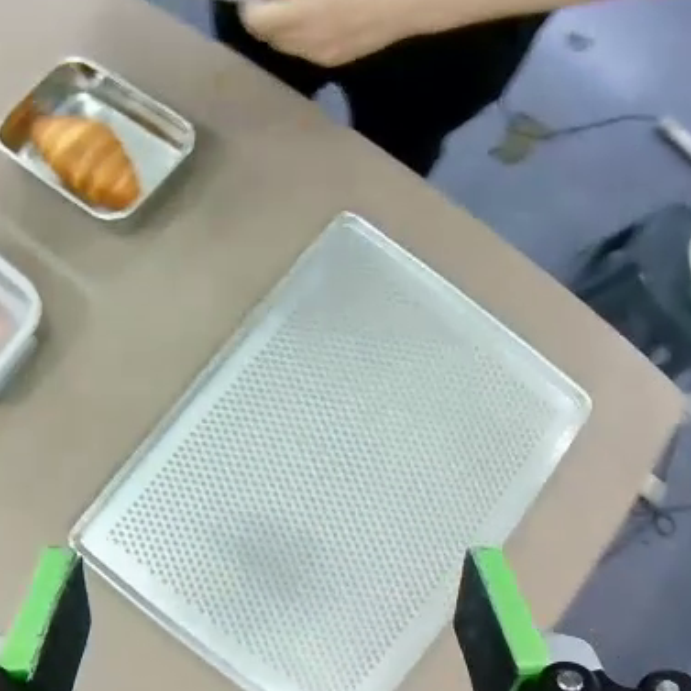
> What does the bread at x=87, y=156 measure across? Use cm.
Around 6.9 cm across.
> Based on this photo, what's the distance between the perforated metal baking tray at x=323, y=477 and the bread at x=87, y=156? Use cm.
Looks like 37.2 cm.
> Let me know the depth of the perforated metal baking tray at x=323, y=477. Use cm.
Maybe 57.9 cm.
